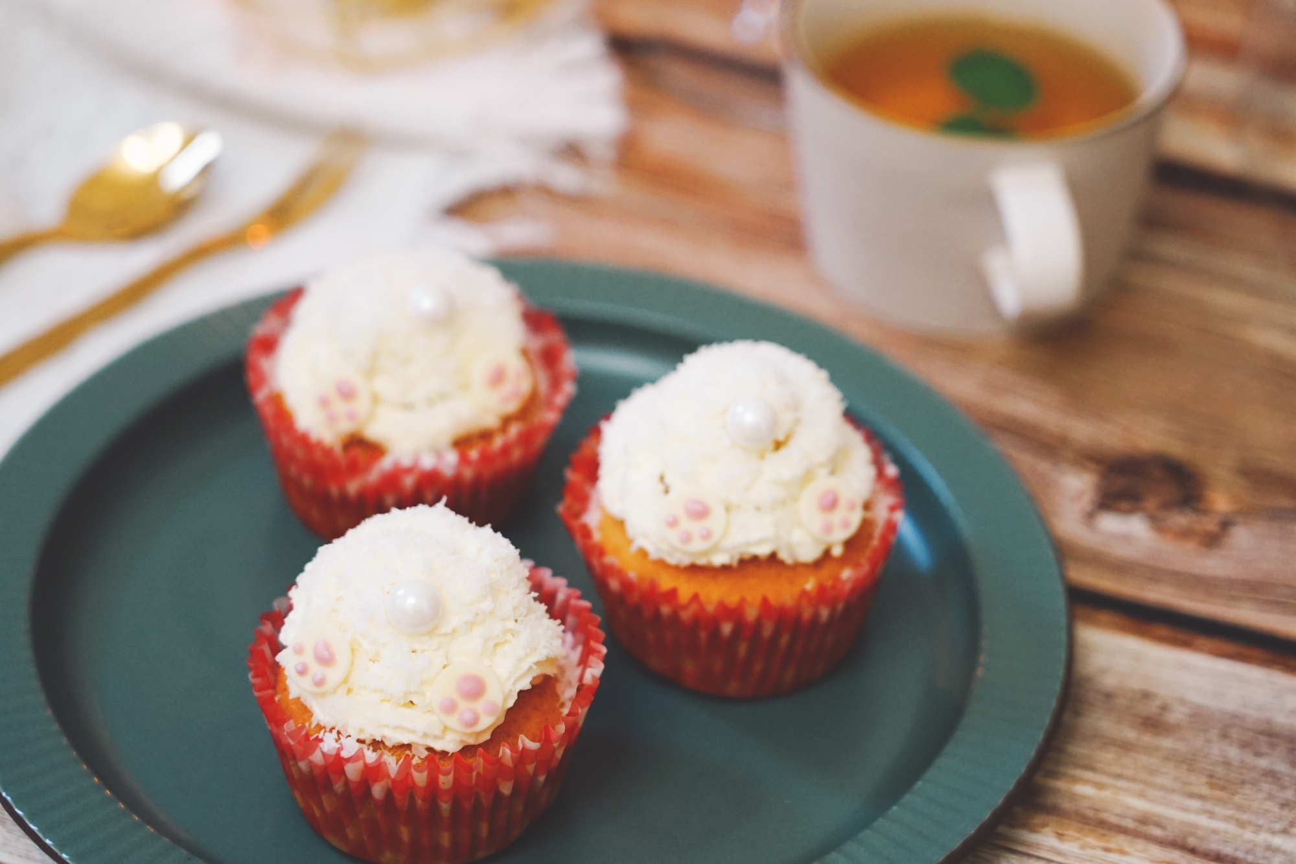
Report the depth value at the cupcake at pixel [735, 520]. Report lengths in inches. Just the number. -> 15.4
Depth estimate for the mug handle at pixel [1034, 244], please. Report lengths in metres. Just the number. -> 0.448
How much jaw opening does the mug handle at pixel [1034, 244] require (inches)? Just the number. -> 0.9
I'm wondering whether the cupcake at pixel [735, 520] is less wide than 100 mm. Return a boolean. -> True
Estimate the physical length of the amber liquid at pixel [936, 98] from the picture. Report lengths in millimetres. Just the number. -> 80
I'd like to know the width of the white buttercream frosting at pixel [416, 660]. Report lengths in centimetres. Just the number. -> 4.9
